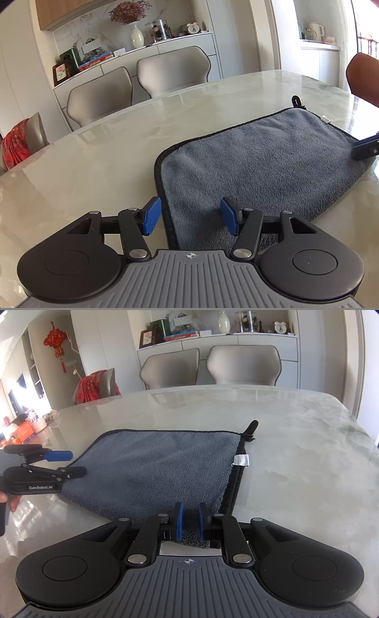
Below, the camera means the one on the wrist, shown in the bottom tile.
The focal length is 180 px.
<question>Which is closer: the spot at pixel (238, 432), the spot at pixel (193, 488)?</question>
<answer>The spot at pixel (193, 488).</answer>
<question>farther from camera: the white tag at (241, 460) or the spot at pixel (312, 368)?</question>
<answer>The spot at pixel (312, 368).</answer>
<question>Taking the spot at pixel (216, 500) as the reference, how far behind it is the spot at pixel (144, 481) in depth? In centimetres, please. No need to be exact.</question>
<answer>4 cm.</answer>
<question>Which of the two, the spot at pixel (171, 448) or the spot at pixel (282, 490), is further from the camera?</question>
<answer>The spot at pixel (171, 448).</answer>
<question>Say how far the spot at pixel (282, 490) is from the white tag at (241, 460). In centimetres, please. No need to be exact.</question>
<answer>6 cm.</answer>
